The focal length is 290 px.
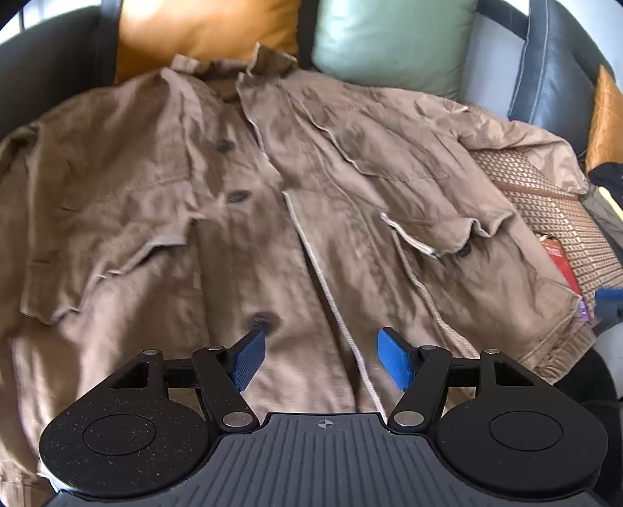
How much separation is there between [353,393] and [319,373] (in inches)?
0.97

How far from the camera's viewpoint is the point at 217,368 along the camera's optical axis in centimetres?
8.3

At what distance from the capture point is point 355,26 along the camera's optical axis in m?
0.425

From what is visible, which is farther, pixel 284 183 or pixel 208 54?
pixel 208 54

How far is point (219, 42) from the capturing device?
1.284 feet

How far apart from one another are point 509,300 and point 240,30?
23.35 inches

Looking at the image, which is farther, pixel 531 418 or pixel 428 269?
pixel 428 269

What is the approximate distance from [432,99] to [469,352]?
522 millimetres

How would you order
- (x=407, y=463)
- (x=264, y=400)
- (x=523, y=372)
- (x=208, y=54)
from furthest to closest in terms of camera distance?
1. (x=208, y=54)
2. (x=264, y=400)
3. (x=523, y=372)
4. (x=407, y=463)

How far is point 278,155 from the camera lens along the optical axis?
0.949 ft

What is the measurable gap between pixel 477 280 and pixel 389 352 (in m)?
0.163

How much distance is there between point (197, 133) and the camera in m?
0.276

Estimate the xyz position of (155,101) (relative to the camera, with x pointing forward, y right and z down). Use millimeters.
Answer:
(285, -218, -224)

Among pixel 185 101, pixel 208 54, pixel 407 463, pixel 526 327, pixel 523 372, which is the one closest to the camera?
pixel 407 463

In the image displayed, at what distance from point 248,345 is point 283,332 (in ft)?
0.237

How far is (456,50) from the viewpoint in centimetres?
46.1

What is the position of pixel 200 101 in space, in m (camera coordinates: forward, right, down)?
(0.293, -0.151, -0.212)

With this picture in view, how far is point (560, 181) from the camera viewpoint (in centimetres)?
39.2

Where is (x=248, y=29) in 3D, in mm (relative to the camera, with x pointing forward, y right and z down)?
(383, -135, -448)

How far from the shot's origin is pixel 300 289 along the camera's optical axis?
20.1 centimetres

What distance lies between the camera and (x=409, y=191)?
28.7cm

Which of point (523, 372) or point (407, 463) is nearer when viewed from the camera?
point (407, 463)

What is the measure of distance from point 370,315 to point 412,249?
0.077 m
